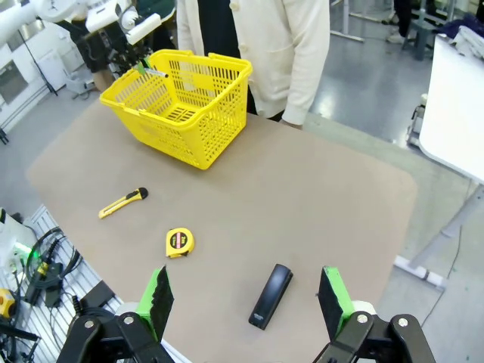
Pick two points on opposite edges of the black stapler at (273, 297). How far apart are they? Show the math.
True span ~ 3.5 cm
Edges: (261, 292), (280, 301)
Span in the image = sqrt((280 - 261)**2 + (301 - 292)**2) = 21 px
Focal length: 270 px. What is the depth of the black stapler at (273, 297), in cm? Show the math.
Depth = focal length * true span / span in the image = 270 * 3.5 / 21 = 45.0 cm
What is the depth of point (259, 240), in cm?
54.7
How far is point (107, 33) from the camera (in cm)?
43.6
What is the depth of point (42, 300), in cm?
66.5
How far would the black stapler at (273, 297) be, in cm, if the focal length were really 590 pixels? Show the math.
Depth = focal length * true span / span in the image = 590 * 3.5 / 21 = 98.3 cm
